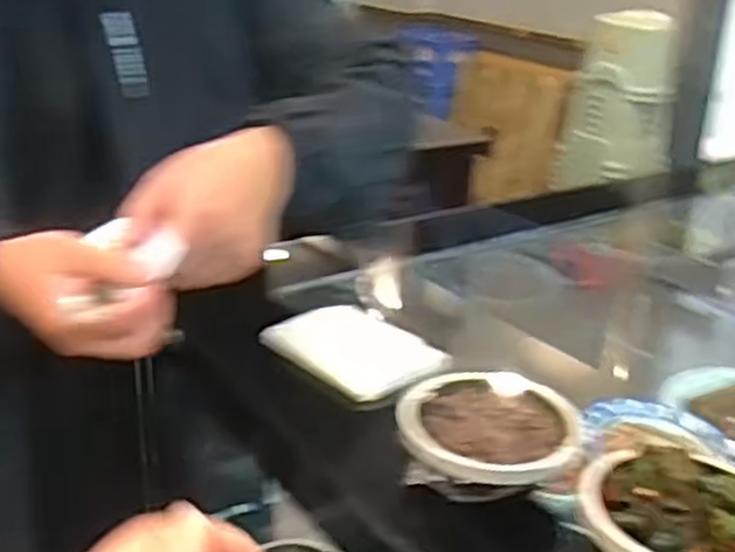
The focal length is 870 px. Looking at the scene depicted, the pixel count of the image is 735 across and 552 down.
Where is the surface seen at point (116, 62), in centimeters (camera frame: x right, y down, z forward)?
(-22.4, -19.0, 77.5)

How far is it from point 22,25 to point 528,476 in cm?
57.4

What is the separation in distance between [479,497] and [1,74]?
1.778 feet

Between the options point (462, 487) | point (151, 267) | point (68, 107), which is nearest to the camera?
point (462, 487)

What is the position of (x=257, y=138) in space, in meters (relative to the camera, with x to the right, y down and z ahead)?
(-0.082, -0.103, 0.651)

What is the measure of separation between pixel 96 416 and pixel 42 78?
326mm

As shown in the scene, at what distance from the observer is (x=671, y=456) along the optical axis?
513 mm

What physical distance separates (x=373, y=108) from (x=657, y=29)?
222.0 centimetres

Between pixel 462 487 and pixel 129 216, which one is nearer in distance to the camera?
pixel 462 487

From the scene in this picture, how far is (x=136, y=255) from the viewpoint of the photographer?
605 millimetres

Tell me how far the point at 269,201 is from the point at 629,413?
2.013 feet

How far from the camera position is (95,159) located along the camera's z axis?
0.806m

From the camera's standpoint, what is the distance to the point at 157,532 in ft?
1.080

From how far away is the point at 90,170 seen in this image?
804 mm

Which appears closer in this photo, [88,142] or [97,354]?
[97,354]

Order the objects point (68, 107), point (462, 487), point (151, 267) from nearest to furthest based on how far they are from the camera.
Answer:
point (462, 487)
point (151, 267)
point (68, 107)

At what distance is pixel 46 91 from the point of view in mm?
778

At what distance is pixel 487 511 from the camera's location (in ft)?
1.824

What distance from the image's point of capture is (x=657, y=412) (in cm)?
107.0

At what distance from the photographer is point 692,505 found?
47.2 cm

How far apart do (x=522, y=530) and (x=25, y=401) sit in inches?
19.56

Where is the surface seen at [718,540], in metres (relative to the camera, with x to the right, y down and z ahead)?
(0.184, 0.139, 0.461)

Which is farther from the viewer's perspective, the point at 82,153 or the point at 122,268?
the point at 82,153
